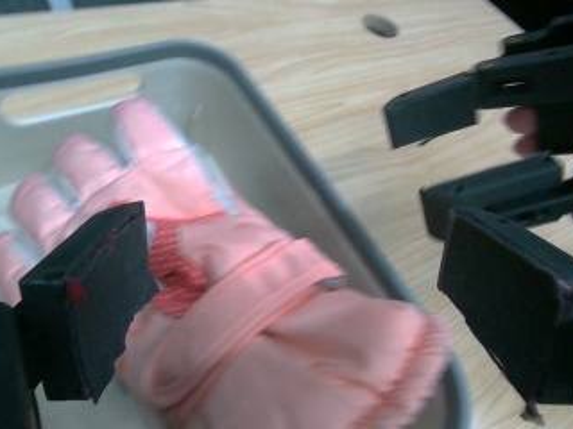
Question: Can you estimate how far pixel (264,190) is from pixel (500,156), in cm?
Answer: 29.2 centimetres

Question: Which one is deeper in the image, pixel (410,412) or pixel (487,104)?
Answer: Pixel (487,104)

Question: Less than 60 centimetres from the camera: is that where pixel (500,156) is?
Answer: Yes

